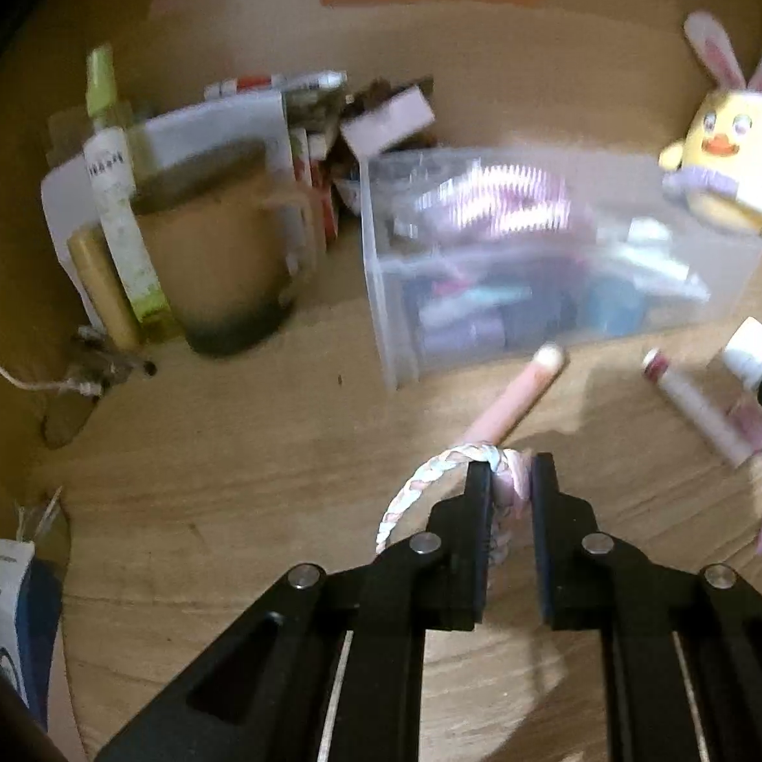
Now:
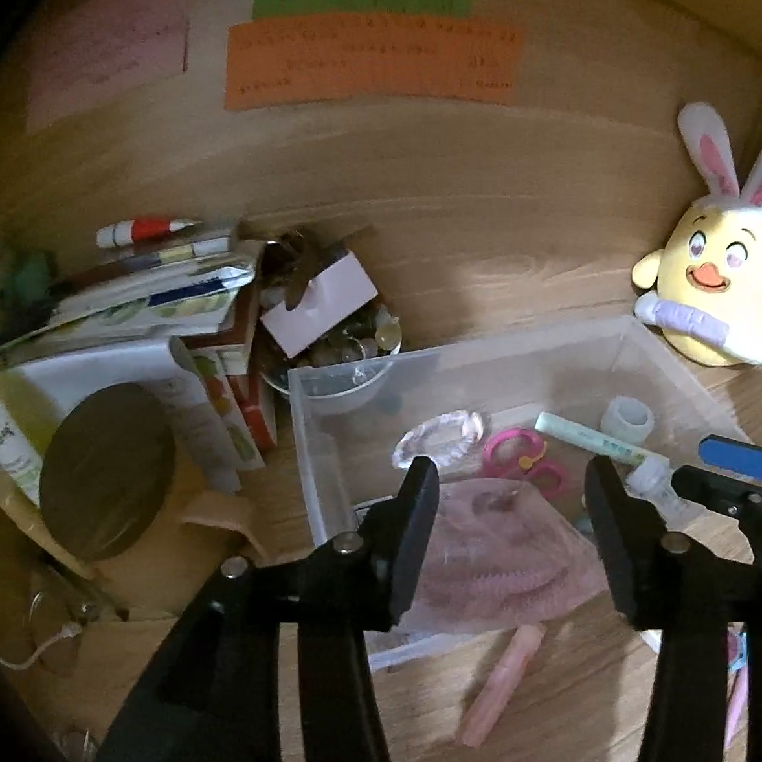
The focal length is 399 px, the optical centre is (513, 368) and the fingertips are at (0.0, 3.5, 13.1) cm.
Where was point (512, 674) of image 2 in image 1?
[526, 386]
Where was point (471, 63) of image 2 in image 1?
out of view
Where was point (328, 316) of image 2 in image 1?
[395, 130]
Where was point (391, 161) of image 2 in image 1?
[448, 44]
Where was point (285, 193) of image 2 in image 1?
[363, 66]
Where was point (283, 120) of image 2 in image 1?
[365, 14]
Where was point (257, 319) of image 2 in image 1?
[338, 128]
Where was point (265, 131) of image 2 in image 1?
[351, 21]
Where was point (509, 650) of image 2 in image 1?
[526, 366]
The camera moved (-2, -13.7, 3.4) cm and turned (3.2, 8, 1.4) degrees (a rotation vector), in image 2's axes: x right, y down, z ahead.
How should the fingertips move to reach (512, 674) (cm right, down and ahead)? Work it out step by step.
Same point in image 1: (526, 386)
Lens distortion: too large to triangulate
Depth by eye ≈ 16.2 cm
Right of the camera ≈ 0.0 cm
Down from the camera ≈ 15.9 cm
From the fingertips = (right, down, depth) − fingertips = (0.0, 15.9, 16.2) − (0.0, 3.5, 13.1) = (0.0, 12.4, 3.1) cm
Between the fingers? no
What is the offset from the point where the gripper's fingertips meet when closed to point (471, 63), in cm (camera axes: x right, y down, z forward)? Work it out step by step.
Same point in image 1: out of view, so can't triangulate
Depth by eye ≈ 21.9 cm
Right of the camera ≈ -2.9 cm
Down from the camera ≈ -21.5 cm
From the fingertips = (right, down, depth) − fingertips = (-2.9, -21.5, 21.9) − (0.0, 3.5, 13.1) = (-2.9, -25.0, 8.8) cm
Between the fingers? no
